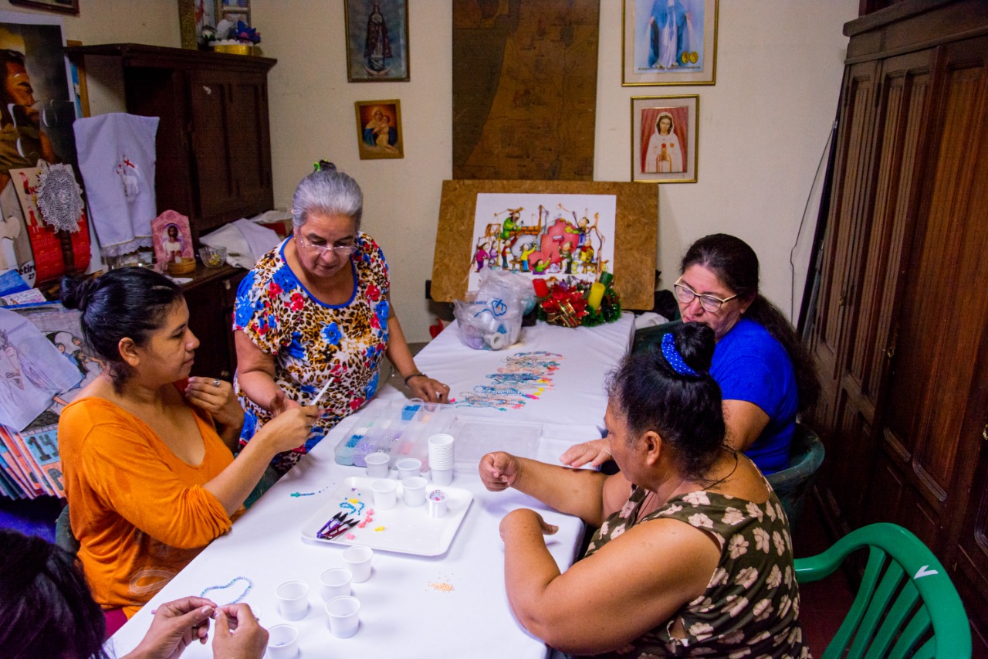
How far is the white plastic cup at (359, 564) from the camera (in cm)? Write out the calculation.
Edges: (357, 546), (357, 583)
True size ≈ 7.2 cm
Apparent size = 583 − 546 = 37 px
Focal length ≈ 700 px
Depth = focal length × true size / apparent size = 700 × 7.2 / 37 = 136.2 cm
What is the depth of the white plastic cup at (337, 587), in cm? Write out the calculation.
Edges: (326, 570), (326, 603)
True size ≈ 6.1 cm
Apparent size = 603 − 570 = 33 px
Depth = focal length × true size / apparent size = 700 × 6.1 / 33 = 129.4 cm
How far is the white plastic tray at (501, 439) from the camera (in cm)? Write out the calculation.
Edges: (454, 442), (541, 432)
True size ≈ 24.6 cm
Apparent size = √((541 − 454)² + (442 − 432)²) = 88 px
Depth = focal length × true size / apparent size = 700 × 24.6 / 88 = 195.7 cm
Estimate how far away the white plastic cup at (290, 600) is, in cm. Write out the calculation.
Edges: (292, 580), (292, 621)
True size ≈ 7.2 cm
Apparent size = 621 − 580 = 41 px
Depth = focal length × true size / apparent size = 700 × 7.2 / 41 = 122.9 cm
